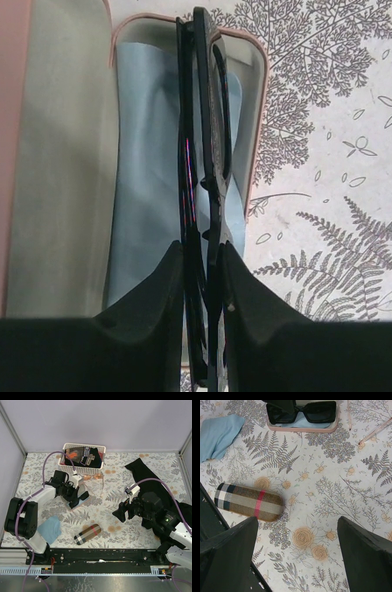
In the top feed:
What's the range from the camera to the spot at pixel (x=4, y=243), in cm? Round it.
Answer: 10
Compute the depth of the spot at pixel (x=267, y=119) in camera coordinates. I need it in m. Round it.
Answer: 0.19
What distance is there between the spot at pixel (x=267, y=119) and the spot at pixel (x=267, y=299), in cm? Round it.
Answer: 12
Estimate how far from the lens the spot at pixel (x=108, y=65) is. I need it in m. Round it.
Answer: 0.16
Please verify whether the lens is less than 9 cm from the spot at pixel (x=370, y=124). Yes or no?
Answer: no
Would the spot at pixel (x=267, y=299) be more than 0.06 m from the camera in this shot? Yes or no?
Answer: yes
